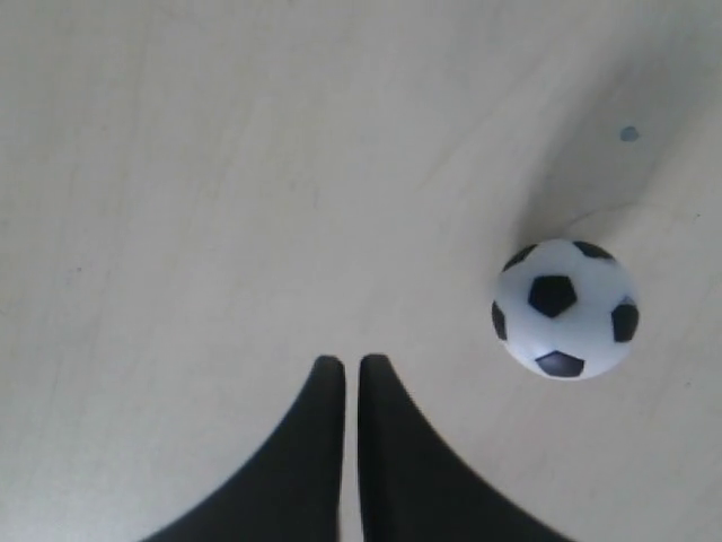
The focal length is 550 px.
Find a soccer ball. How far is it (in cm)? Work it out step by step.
Location: (565, 313)
Edges: (551, 378), (581, 242)
Size in the image = √((581 - 551)² + (378 - 242)²) = 139 px
True size ≈ 3.3 cm
Distance from the camera = focal length · true size / size in the image = 550 · 3.3 / 139 = 13.1 cm
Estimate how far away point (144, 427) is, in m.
0.163
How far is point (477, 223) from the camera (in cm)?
15.2
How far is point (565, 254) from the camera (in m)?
0.132
